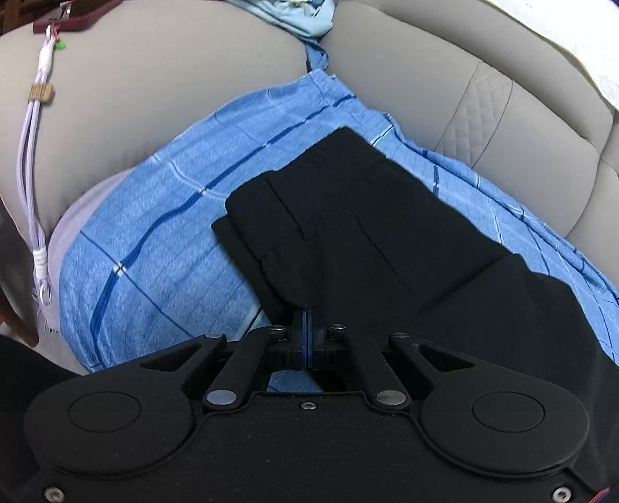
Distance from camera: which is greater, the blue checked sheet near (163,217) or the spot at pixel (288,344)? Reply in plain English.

Comparing the blue checked sheet near (163,217) with the spot at pixel (288,344), the object at greater depth is the blue checked sheet near (163,217).

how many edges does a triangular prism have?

9 edges

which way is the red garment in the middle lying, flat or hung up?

The garment in the middle is black, not red, and it's lying flat.

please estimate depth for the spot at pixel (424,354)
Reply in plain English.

The estimated depth of the spot at pixel (424,354) from the camera is 0.084 m.

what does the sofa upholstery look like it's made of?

It looks like leather or faux leather.

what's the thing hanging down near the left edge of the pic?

It's a pale cord, doubled up into strands and hanging from a dark red item.

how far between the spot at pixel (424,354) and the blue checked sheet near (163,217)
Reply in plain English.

A straight line from the spot at pixel (424,354) to the blue checked sheet near (163,217) would be 0.206 m long.

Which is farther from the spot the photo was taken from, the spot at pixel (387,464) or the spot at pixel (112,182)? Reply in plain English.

Measured from the camera, the farther of the spot at pixel (387,464) and the spot at pixel (112,182) is the spot at pixel (112,182).

